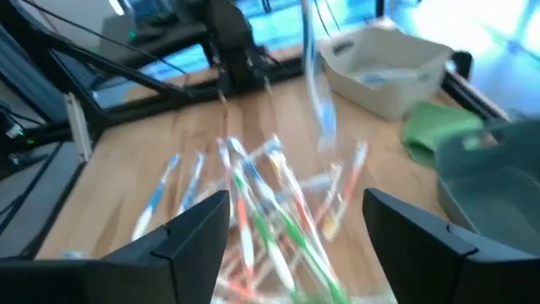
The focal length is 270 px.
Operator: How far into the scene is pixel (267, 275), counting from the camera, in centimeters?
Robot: 32
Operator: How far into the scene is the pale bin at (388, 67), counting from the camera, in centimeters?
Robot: 56
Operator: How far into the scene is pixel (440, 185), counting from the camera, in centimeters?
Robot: 31
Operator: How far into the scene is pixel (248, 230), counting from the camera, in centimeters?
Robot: 35
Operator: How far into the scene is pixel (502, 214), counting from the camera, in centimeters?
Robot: 31
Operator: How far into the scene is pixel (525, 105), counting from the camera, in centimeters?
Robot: 152
